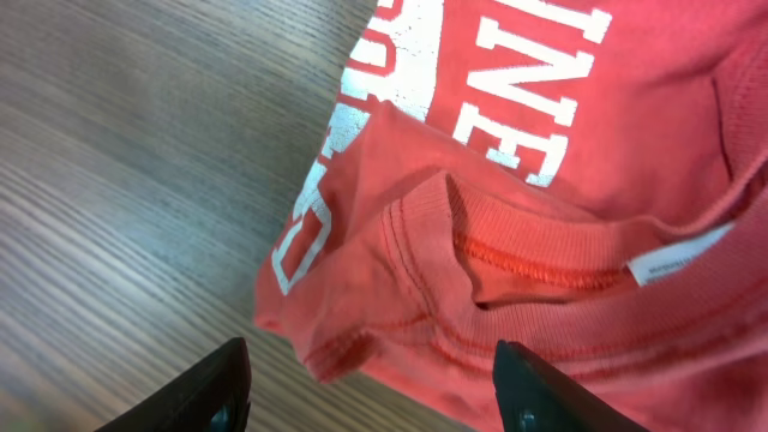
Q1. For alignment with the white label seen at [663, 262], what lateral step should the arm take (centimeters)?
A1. right 9.1 cm

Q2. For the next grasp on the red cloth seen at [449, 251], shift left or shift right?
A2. right

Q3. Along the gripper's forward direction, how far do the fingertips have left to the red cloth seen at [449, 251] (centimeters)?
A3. 3.7 cm

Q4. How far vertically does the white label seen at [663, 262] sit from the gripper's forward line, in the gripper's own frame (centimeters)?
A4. up 0.6 cm

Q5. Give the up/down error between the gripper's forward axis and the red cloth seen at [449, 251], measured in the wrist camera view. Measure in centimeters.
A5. up 0.9 cm

